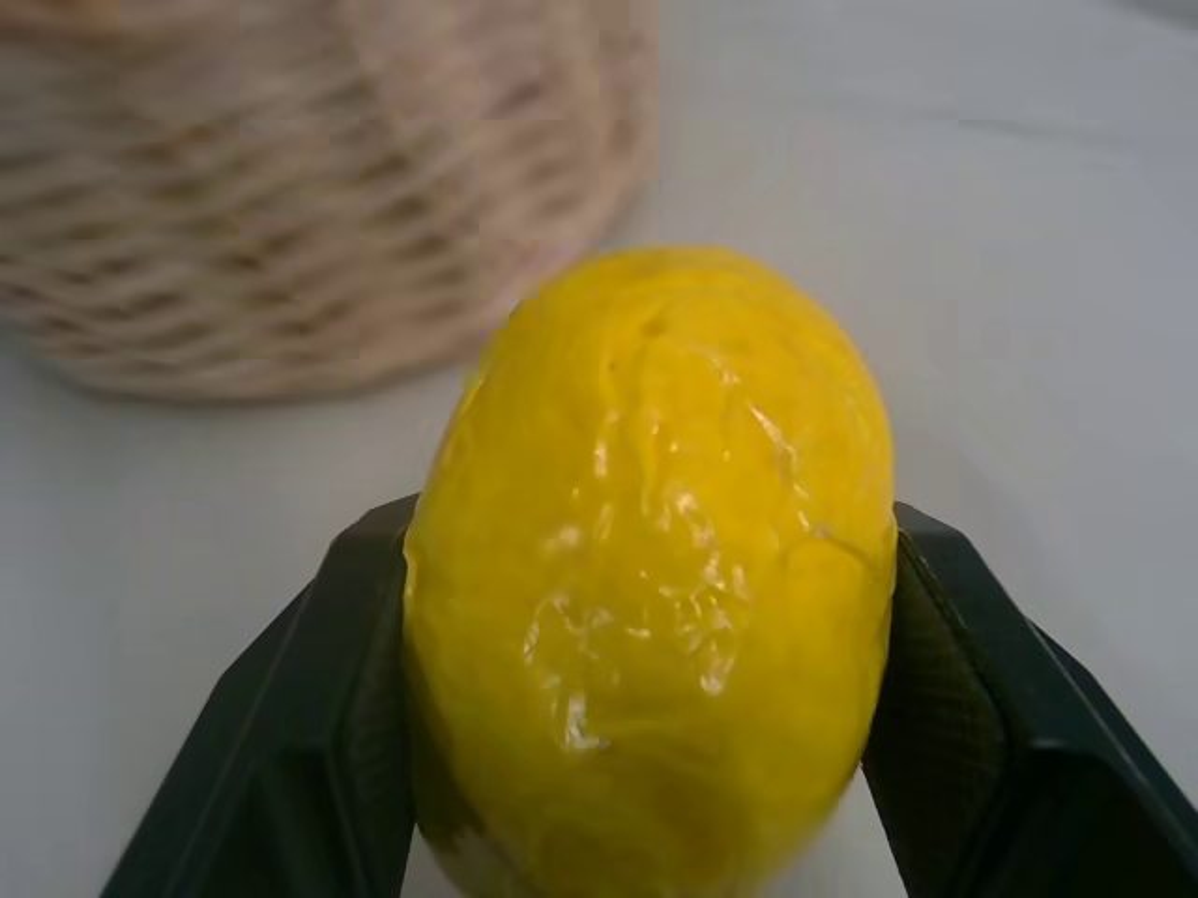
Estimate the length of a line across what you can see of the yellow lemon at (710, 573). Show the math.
True size ≈ 4.5 cm
Edges: (409, 573), (893, 573)
Size in the image = 893 - 409 = 484 px
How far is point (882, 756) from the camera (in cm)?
7.5
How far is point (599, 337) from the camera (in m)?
0.07
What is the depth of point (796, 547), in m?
0.06
